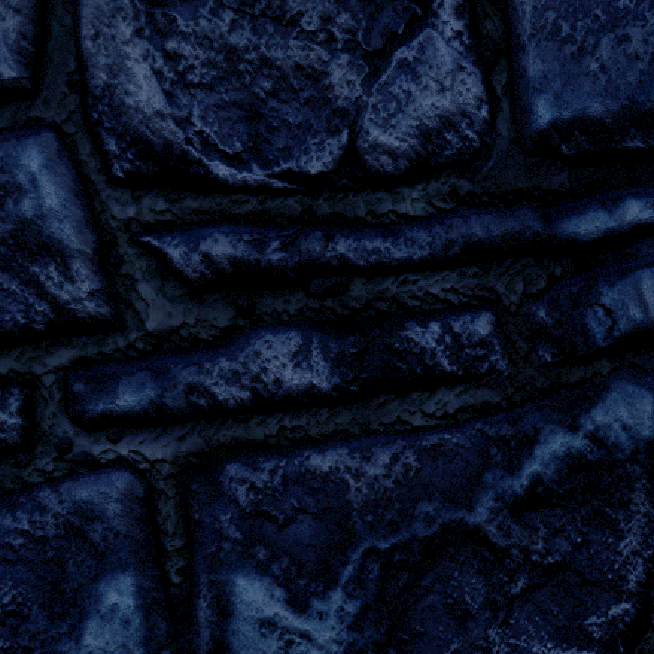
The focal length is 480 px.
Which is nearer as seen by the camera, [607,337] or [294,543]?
[294,543]

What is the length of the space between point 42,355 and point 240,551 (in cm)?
56

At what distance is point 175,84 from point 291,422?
2.19 feet

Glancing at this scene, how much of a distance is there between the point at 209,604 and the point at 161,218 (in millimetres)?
789

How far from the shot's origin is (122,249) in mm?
889

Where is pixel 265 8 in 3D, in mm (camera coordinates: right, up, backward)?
(-117, 574, -948)

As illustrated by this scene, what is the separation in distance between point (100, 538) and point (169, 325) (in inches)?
17.7

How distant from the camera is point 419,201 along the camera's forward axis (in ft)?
3.35

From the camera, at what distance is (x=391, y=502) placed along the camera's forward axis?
3.33 ft

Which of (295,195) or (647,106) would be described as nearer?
(295,195)

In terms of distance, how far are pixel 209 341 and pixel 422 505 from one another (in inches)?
23.0

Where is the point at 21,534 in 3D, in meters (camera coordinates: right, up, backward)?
(-0.60, -0.40, -0.84)

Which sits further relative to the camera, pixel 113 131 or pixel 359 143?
pixel 359 143

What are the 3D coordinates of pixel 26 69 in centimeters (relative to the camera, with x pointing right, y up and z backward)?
(-53, 44, -85)

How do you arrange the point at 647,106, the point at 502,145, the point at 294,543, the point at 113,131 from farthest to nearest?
the point at 647,106
the point at 502,145
the point at 294,543
the point at 113,131

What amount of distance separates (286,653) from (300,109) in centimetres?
112

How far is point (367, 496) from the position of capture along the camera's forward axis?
1.00 meters

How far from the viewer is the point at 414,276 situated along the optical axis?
3.35ft

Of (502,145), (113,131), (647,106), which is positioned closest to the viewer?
(113,131)

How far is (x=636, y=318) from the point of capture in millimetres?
1139

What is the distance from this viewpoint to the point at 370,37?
993mm

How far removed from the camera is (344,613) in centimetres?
99

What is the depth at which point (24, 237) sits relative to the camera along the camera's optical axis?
2.79ft
